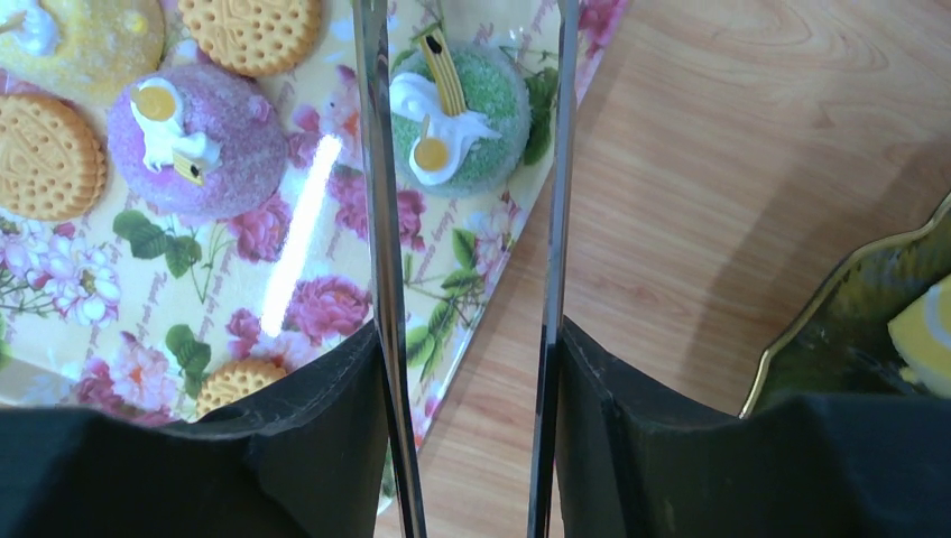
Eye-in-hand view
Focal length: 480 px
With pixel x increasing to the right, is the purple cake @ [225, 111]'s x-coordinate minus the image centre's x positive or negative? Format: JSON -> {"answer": "negative"}
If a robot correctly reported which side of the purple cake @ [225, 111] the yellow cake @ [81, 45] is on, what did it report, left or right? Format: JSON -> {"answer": "left"}
